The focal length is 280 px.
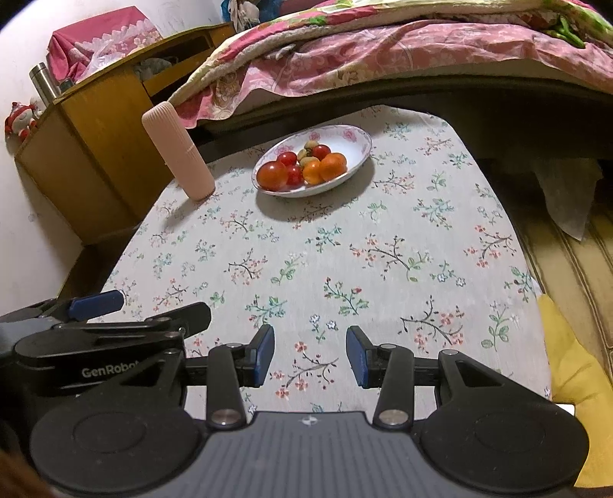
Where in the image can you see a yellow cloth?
(571,368)

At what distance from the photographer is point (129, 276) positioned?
39.8cm

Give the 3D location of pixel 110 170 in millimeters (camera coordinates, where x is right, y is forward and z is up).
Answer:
(-586, 658, 281)

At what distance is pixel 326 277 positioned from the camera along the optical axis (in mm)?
285

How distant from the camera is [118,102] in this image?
2.119ft

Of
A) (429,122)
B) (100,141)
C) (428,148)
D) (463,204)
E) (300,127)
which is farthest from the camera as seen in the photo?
(100,141)

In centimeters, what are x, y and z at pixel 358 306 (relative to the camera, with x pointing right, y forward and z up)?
(4.4, 25.2, -3.6)

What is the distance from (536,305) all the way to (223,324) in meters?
0.305

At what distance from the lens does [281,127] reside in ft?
1.544

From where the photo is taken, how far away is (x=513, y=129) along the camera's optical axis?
1.316 ft

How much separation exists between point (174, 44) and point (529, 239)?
141.4 cm

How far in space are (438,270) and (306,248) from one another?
0.145m

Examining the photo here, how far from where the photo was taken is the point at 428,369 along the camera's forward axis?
0.086m

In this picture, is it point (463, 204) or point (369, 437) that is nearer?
point (369, 437)

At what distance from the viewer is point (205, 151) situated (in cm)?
51.5

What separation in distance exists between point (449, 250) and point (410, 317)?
0.082 meters

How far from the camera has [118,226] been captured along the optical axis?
0.812 m
